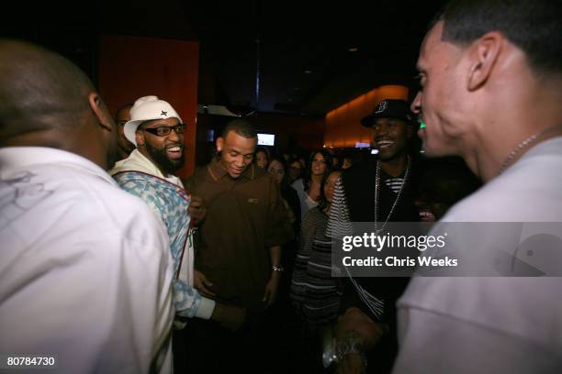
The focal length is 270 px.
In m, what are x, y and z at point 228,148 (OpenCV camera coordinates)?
(-0.50, -0.37, 2.61)

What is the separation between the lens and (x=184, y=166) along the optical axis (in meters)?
4.19

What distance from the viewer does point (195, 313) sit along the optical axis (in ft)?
4.79

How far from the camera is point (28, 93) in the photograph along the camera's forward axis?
2.30 ft

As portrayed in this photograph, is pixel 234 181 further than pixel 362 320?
Yes

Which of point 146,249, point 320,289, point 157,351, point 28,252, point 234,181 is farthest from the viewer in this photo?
point 234,181

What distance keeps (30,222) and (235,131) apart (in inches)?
83.3

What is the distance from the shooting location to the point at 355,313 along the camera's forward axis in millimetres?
1583

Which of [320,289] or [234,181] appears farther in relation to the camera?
[234,181]

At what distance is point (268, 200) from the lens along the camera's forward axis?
2688mm

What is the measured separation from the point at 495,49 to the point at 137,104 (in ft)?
7.82

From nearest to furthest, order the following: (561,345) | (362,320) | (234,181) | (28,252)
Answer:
(561,345)
(28,252)
(362,320)
(234,181)

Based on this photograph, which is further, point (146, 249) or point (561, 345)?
point (146, 249)

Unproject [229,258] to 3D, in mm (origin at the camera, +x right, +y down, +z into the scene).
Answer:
(-447, 613, 2355)

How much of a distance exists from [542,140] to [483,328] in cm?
40

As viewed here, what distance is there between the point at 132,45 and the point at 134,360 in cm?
435

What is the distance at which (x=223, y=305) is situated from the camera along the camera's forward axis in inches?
67.6

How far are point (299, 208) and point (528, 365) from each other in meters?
3.91

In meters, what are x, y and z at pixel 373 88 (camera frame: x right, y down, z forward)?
(3.12, -3.33, 9.23)

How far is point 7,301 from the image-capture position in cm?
53

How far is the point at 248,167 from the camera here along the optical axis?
2.78 metres

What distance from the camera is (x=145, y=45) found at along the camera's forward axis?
387cm

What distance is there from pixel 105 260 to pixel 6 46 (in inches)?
24.2
